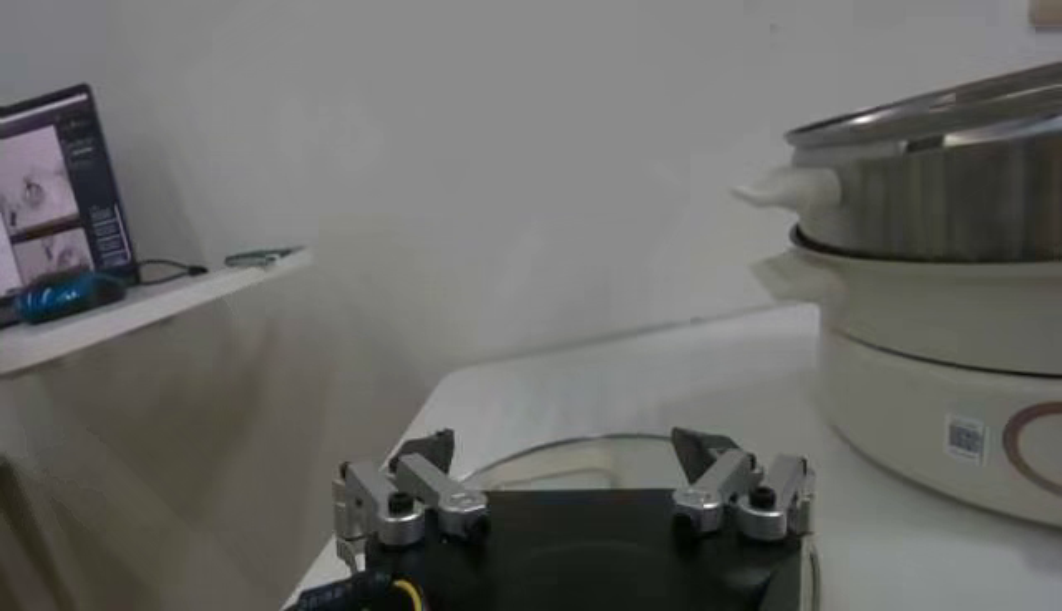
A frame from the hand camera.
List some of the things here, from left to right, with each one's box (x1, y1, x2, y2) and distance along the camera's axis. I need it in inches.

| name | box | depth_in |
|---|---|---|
| white wall shelf | [0, 251, 312, 375] | 13.8 |
| laptop | [0, 85, 139, 309] | 27.4 |
| blue computer mouse | [15, 271, 126, 324] | 18.0 |
| white electric cooker | [735, 63, 1062, 526] | 10.5 |
| stainless steel steamer pot | [735, 63, 1062, 262] | 9.6 |

